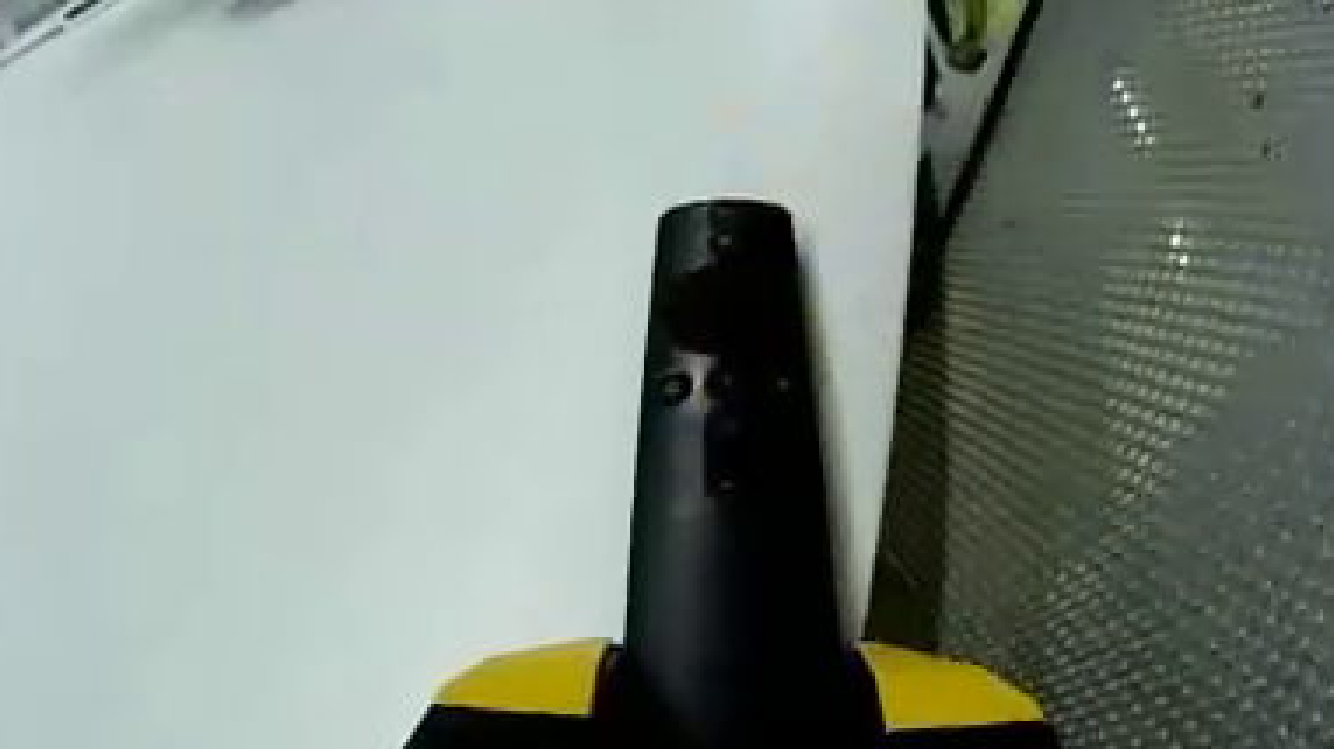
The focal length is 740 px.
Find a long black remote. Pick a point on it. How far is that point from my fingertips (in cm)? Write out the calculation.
Where the fingertips would meet: pixel (732, 557), depth ≈ 12.4 cm
Long black remote: pixel (733, 680), depth ≈ 9.9 cm
Forward = object depth - fingertip depth = 9.9 - 12.4 = -2.5 cm
Right of the fingertips ≈ 0.1 cm
Down from the fingertips ≈ 1.1 cm
Distance = √(forward² + right² + down²) = √((-2.5)² + 0.1² + 1.1²) = 2.7 cm
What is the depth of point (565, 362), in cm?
18.6
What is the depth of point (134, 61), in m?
0.389
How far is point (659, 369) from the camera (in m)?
0.142
